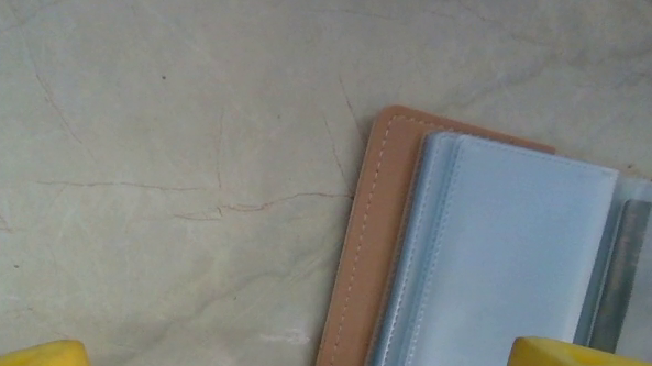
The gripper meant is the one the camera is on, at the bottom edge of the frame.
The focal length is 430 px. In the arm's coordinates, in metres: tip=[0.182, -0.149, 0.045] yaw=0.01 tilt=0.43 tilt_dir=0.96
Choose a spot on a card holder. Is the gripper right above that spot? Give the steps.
Card holder: pixel (494, 269)
Going straight down, the gripper lands at: (269, 314)
Gap right in the image ≈ 0.062 m
Gap up in the image ≈ 0.011 m
Image right, in the arm's axes = (cos(yaw), sin(yaw)) = (cos(0.01), sin(0.01)) = (1.000, 0.010)
Image up, in the arm's axes = (-sin(yaw), cos(yaw)) = (-0.010, 1.000)
Move = gap right × image right + gap up × image up = 0.062 × (1.000, 0.010) + 0.011 × (-0.010, 1.000) = (0.062, 0.012) m
Goal = tip + move = (0.182, -0.149) + (0.062, 0.012) = (0.244, -0.137) m
Distance to move = √(0.062² + 0.012²) = 0.063 m
Lined up (within 0.02 m)? 0.063 ≥ 0.02, so no
